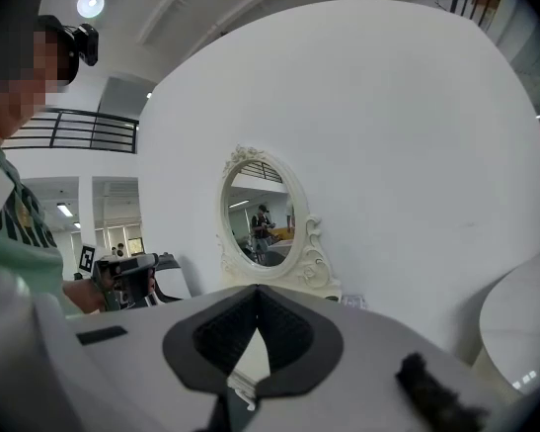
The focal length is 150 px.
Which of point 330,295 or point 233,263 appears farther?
point 233,263

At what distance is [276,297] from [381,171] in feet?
2.005

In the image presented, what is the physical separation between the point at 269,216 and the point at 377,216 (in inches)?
19.21

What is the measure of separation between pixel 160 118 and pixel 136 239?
245.30 inches

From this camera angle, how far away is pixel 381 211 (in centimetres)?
49.7

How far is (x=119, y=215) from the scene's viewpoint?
3.550 m

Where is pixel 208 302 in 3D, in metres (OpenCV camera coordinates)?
(-0.037, 0.053, 0.080)

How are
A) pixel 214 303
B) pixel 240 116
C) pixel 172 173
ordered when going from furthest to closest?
pixel 172 173 > pixel 240 116 > pixel 214 303

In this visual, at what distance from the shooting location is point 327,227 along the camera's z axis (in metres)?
0.603

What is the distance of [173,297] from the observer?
873 mm

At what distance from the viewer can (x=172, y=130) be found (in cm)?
122.2

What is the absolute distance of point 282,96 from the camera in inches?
24.69

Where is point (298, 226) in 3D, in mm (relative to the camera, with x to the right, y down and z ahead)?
(124, 47, 638)

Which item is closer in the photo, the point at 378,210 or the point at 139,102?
the point at 378,210

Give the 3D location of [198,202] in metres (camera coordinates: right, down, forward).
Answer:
(-0.520, -0.101, 1.014)

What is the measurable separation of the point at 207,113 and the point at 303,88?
72.1cm

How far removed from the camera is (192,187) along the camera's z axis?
105.1cm

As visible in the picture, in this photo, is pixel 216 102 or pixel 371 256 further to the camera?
pixel 216 102

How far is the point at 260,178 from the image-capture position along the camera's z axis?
2.522ft

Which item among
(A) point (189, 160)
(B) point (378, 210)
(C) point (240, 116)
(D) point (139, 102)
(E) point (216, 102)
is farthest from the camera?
(D) point (139, 102)

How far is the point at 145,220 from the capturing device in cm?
187.3

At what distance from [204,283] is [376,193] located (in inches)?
50.48

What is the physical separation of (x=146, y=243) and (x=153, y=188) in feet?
3.541
